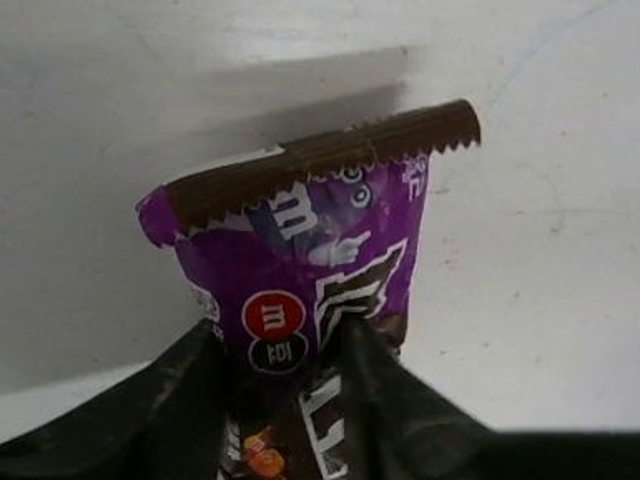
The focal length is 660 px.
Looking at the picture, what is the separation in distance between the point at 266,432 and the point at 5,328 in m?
0.056

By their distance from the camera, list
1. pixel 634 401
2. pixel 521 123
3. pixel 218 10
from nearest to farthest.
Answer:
1. pixel 218 10
2. pixel 521 123
3. pixel 634 401

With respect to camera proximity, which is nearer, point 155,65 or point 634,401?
point 155,65

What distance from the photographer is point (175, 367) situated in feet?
0.343

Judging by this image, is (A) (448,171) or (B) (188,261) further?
(A) (448,171)

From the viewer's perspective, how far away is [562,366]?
196 millimetres

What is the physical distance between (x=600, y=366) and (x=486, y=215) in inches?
3.26

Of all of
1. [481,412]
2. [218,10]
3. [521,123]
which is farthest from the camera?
[481,412]

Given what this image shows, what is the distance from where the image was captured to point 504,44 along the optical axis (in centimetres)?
13.1

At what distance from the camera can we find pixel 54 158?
0.366 feet

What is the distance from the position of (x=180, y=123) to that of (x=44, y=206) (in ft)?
0.094

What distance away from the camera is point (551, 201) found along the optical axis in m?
0.158

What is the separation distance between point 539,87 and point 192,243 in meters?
0.081

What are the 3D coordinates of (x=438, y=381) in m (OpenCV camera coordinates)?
(0.032, 0.039, 0.179)

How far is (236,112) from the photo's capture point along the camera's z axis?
11.9 centimetres

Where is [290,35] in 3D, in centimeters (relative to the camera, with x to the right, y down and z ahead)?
(-0.5, -3.6, 11.5)

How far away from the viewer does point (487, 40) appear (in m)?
0.129

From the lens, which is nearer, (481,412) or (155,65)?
(155,65)

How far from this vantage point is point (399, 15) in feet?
0.394

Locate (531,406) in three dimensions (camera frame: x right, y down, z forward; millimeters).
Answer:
(65, 51, 201)

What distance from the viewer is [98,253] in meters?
0.124

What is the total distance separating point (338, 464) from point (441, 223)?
0.058 metres
